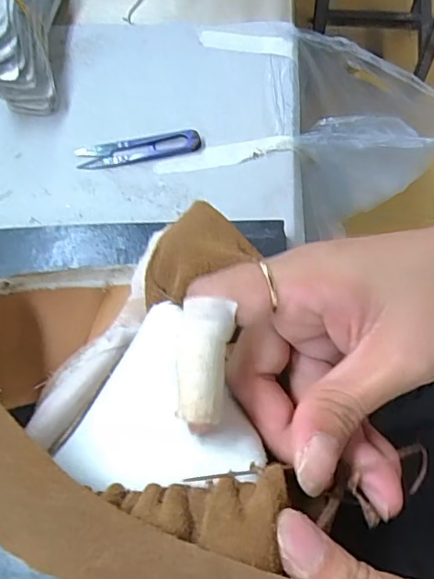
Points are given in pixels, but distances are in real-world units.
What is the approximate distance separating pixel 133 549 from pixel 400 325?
0.103 m

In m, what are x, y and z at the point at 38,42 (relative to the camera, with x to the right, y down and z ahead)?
(-0.154, -0.214, 0.438)

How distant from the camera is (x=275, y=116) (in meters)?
0.422

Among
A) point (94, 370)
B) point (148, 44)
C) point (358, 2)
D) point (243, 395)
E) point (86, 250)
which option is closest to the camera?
point (243, 395)

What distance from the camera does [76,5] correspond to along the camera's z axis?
1.616 ft

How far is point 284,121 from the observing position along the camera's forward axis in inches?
16.55

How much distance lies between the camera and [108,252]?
1.202 feet

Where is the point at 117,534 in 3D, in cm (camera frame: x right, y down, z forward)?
(-2.6, 6.4, 14.0)

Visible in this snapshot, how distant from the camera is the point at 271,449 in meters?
0.182

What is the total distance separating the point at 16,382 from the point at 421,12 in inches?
52.87

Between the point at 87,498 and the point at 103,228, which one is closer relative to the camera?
the point at 87,498

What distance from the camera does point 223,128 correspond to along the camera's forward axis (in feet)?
1.387

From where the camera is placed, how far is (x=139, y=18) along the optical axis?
47.6cm

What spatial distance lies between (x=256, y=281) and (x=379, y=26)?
4.458 ft

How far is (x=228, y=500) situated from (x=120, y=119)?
36.3 centimetres

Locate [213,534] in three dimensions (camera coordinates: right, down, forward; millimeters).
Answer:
(-1, 67, 146)

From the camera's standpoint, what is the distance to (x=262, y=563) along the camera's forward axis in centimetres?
14.2

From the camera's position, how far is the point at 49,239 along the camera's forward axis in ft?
1.228

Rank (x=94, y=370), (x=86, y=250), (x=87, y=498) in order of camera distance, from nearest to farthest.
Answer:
(x=87, y=498), (x=94, y=370), (x=86, y=250)

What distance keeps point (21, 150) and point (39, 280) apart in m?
0.173

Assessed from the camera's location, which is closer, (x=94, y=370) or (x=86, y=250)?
(x=94, y=370)

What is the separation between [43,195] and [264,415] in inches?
11.94

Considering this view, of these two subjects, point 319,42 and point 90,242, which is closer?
point 90,242
